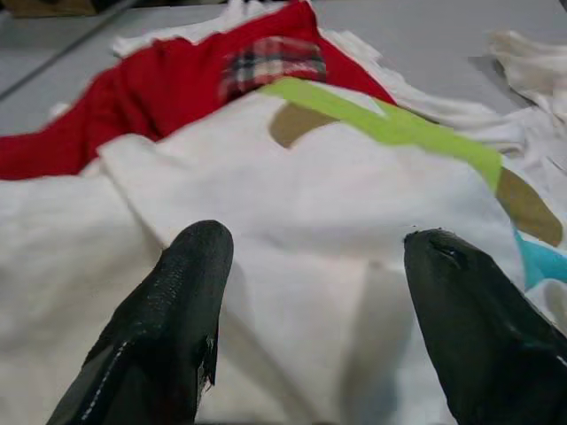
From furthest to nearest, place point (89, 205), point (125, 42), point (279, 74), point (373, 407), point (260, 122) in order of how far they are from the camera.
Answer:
1. point (125, 42)
2. point (279, 74)
3. point (260, 122)
4. point (89, 205)
5. point (373, 407)

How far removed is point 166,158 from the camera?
0.535ft

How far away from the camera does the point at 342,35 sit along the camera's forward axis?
1.553 feet

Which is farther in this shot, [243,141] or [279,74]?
[279,74]

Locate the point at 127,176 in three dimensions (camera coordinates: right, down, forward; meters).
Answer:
(-0.066, -0.016, 0.149)

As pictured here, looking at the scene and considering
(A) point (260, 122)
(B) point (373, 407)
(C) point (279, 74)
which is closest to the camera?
(B) point (373, 407)

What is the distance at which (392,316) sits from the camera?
0.11 meters

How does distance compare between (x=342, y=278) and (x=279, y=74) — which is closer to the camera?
(x=342, y=278)

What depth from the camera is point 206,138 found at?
17.9 cm

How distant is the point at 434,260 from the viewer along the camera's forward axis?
8.6 centimetres

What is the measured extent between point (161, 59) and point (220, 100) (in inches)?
3.89

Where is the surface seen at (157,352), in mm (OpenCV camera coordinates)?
(-21, 23, 60)

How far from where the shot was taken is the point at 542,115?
0.32 meters

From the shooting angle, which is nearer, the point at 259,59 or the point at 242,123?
the point at 242,123

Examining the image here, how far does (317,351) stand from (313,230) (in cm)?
4.0

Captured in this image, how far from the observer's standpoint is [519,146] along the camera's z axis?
275mm

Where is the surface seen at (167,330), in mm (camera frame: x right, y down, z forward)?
(-20, 20, 61)

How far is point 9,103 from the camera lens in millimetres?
486

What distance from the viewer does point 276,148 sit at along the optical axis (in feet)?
0.54

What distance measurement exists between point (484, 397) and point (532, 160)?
0.847 feet

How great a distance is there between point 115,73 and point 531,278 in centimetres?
34.3

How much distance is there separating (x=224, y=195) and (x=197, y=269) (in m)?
0.07

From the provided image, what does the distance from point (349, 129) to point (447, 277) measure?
10.6 cm
